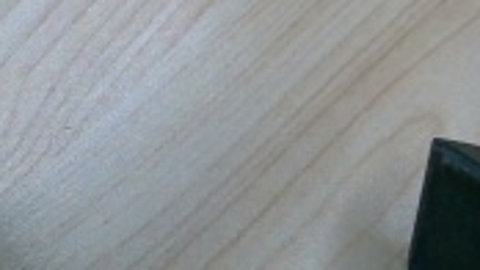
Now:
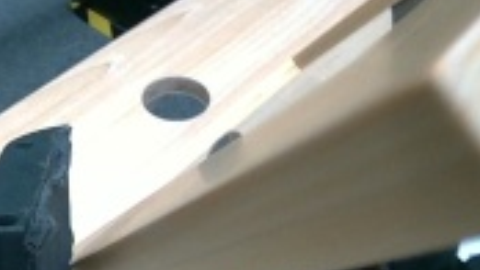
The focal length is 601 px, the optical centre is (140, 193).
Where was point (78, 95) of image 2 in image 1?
out of view
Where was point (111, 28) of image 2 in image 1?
out of view
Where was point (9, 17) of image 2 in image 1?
out of view
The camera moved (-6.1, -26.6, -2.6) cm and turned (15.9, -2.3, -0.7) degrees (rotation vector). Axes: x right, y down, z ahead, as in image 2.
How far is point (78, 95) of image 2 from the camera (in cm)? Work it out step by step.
In image 1: out of view, so can't triangulate
Depth ≈ 44.9 cm
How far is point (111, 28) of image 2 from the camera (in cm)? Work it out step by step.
In image 1: out of view, so can't triangulate
Depth ≈ 159.1 cm
